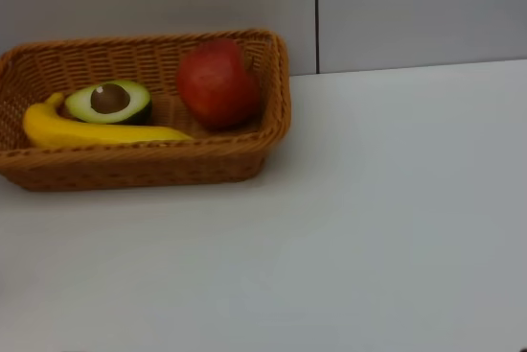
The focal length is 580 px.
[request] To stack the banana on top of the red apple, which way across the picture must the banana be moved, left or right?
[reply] right
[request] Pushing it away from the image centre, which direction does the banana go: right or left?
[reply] left
